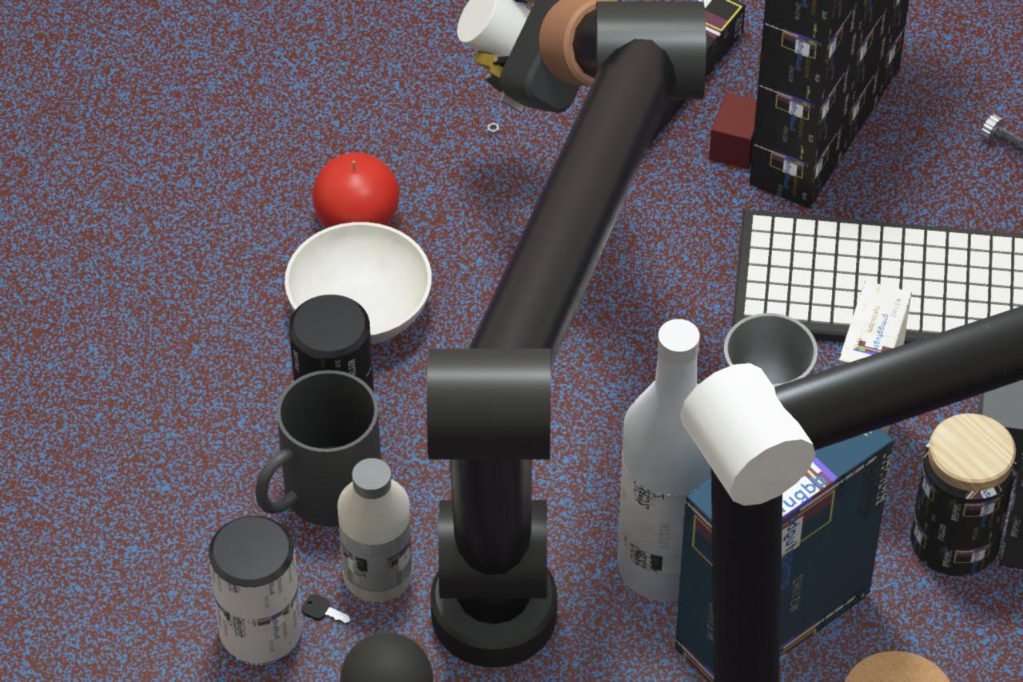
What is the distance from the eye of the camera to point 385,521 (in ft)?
8.15

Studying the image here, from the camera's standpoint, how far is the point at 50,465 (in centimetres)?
264.7

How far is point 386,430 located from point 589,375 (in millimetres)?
180

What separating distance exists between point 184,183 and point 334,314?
1.018 feet

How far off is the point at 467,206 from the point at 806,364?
0.37 m

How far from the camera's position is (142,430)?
8.757 ft

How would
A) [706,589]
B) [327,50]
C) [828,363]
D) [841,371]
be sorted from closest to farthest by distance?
[841,371] → [706,589] → [828,363] → [327,50]

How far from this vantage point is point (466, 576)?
244.5cm

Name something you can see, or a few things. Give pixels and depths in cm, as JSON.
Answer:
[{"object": "key", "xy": [322, 609], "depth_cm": 255.5}, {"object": "mug", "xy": [320, 444], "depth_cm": 264.8}]

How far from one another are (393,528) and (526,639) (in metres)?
0.14

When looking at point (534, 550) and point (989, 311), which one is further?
point (989, 311)

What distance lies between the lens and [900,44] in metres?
2.88

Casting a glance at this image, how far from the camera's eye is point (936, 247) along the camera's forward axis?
2.77 meters

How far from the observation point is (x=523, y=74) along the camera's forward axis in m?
2.57

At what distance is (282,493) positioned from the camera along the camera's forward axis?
262.9cm

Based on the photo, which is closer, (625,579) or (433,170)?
(625,579)

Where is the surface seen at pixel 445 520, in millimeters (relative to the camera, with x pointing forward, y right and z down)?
(2450, -51, 138)

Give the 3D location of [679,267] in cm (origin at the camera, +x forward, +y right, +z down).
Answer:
(277.4, 14.7, -6.4)
